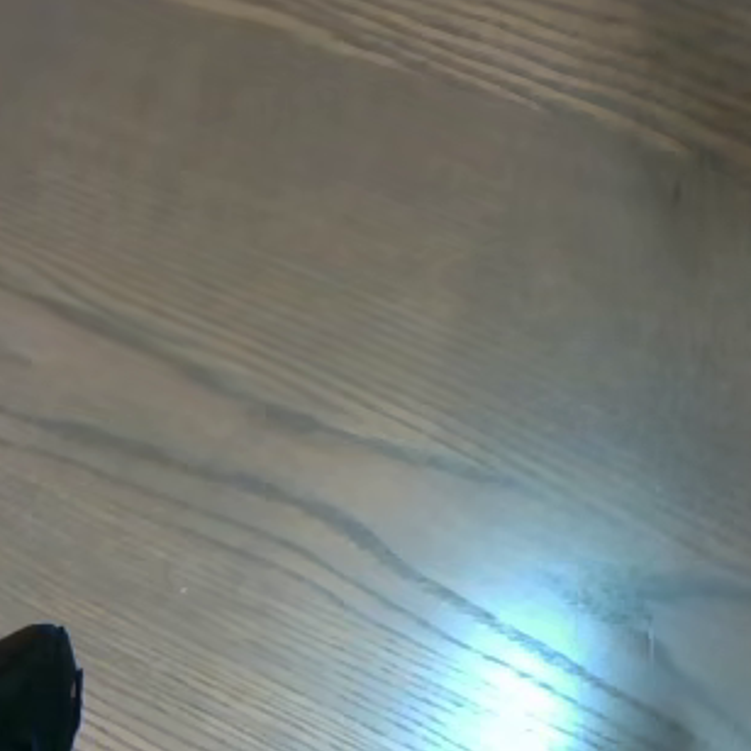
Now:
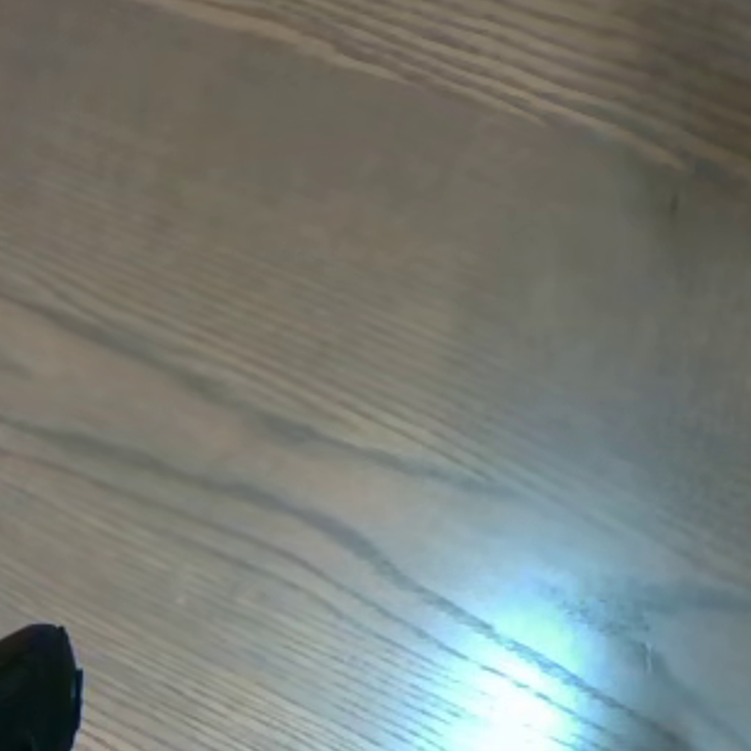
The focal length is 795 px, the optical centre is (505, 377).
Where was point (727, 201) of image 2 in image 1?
[731, 189]
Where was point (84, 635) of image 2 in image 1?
[86, 625]
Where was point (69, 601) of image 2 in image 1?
[72, 591]
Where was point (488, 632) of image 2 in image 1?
[491, 622]
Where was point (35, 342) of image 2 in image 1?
[36, 333]
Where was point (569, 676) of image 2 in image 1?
[572, 666]
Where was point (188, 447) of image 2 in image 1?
[190, 437]
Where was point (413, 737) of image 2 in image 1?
[416, 727]
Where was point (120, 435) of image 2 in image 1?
[122, 425]
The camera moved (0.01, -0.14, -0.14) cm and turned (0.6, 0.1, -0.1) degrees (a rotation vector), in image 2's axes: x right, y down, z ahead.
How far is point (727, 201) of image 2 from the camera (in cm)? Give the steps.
In image 1: (731, 189)
Lens distortion: small
Without the rotation = (731, 189) rotated by (-0.6, -0.1, 0.1) degrees = (729, 198)
Parallax in y = 198 − 201 = -3 px, too small to triangulate
Depth ≈ 39.1 cm
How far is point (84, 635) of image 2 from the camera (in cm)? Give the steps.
In image 1: (86, 625)
Lens distortion: small
Without the rotation = (86, 625) rotated by (-0.6, -0.1, 0.1) degrees = (82, 634)
Parallax in x = 82 − 84 = -2 px, too small to triangulate
Depth ≈ 44.6 cm
